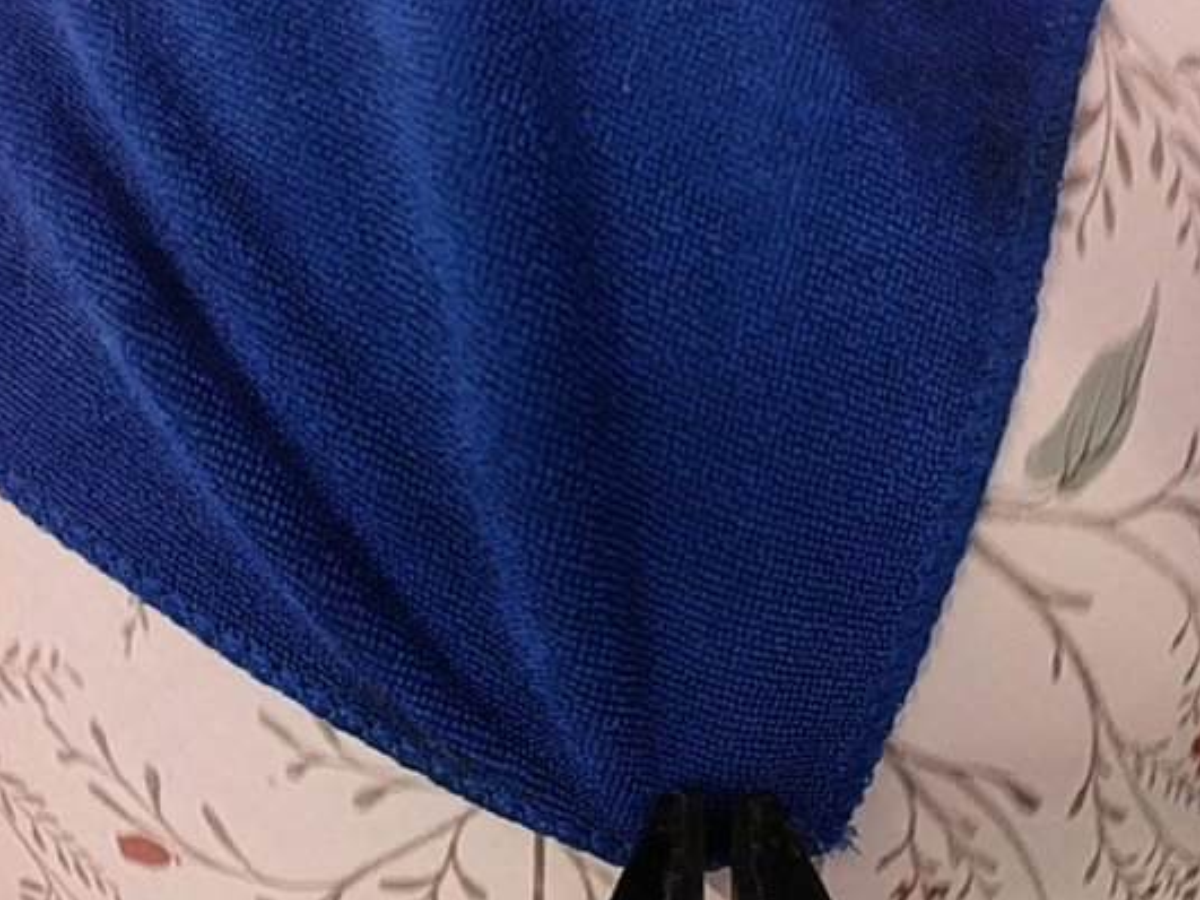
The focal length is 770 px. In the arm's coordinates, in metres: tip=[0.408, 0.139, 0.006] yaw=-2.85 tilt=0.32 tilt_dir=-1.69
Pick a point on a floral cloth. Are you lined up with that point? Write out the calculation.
Floral cloth: at (1081, 810)
Spot straight below the gripper: (716, 821)
Error right in the image: about 0.060 m
Error up in the image: about -0.013 m
Image right, in the arm's axes = (cos(yaw), sin(yaw)) = (cos(-2.85), sin(-2.85)) = (-0.958, -0.287)
Image up, in the arm's axes = (-sin(yaw), cos(yaw)) = (0.287, -0.958)
Move = error right * image right + error up * image up = 0.060 * (-0.958, -0.287) + (-0.013) * (0.287, -0.958) = (-0.061, -0.005) m
Target = tip + move = (0.408, 0.139) + (-0.061, -0.005) = (0.347, 0.134) m
Distance to move = sqrt((-0.061)^2 + (-0.005)^2) = 0.061 m
Lined up (within 0.02 m)? 0.061 >= 0.02, so no
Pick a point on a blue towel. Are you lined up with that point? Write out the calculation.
Blue towel: at (509, 286)
Spot straight below the gripper: (716, 821)
Error right in the image: about -0.021 m
Error up in the image: about 0.069 m
Image right, in the arm's axes = (cos(yaw), sin(yaw)) = (cos(-2.85), sin(-2.85)) = (-0.958, -0.287)
Image up, in the arm's axes = (-sin(yaw), cos(yaw)) = (0.287, -0.958)
Move = error right * image right + error up * image up = -0.021 * (-0.958, -0.287) + 0.069 * (0.287, -0.958) = (0.040, -0.060) m
Target = tip + move = (0.408, 0.139) + (0.040, -0.060) = (0.448, 0.079) m
Distance to move = sqrt(0.040^2 + (-0.060)^2) = 0.072 m
Lined up (within 0.02 m)? 0.072 >= 0.02, so no
